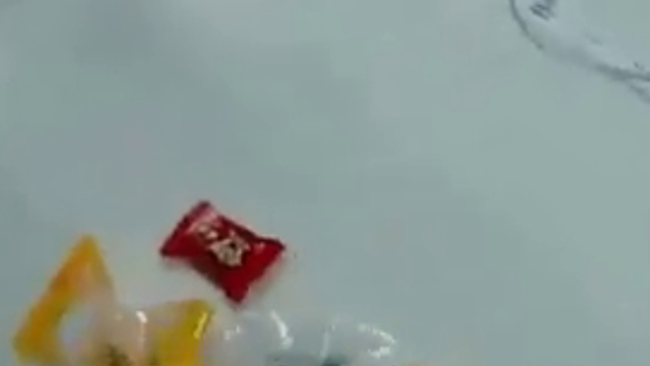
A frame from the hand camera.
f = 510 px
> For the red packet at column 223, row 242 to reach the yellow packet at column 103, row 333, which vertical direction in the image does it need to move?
down
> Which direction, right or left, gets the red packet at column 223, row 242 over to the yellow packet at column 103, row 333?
left
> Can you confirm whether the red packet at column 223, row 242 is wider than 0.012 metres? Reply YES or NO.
YES
